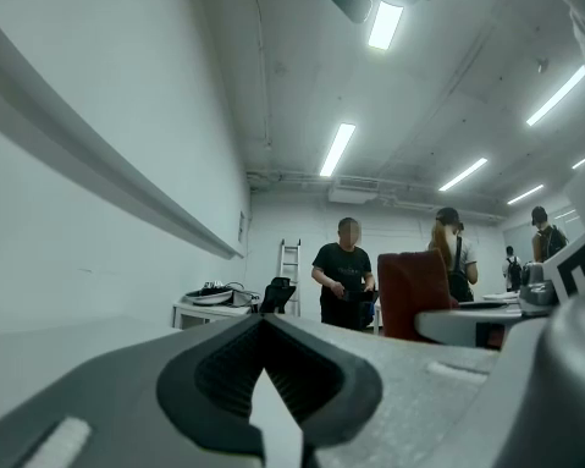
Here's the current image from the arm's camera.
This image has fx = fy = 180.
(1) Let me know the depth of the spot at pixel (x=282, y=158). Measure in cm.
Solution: 326 cm or so.
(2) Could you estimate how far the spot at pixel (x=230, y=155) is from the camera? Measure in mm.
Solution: Maybe 2191 mm.
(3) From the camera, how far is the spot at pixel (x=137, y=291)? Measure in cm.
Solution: Roughly 83 cm from the viewpoint.
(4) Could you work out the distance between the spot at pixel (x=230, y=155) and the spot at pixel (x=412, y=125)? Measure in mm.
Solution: Roughly 2854 mm in a straight line.
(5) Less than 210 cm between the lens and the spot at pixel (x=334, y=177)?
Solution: Nope.
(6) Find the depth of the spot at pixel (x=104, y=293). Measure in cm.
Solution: Around 58 cm.
